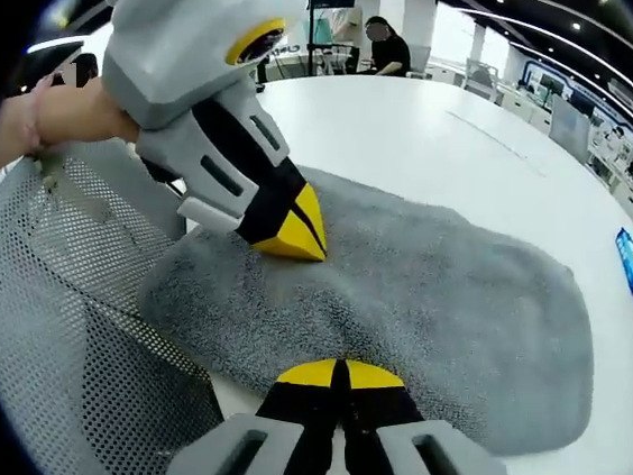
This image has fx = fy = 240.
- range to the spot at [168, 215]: 0.206 m.
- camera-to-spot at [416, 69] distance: 1.736 m.
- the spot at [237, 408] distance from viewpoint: 0.097 m.
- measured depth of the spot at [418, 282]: 0.140 m.
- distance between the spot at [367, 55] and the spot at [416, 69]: 0.501 m.
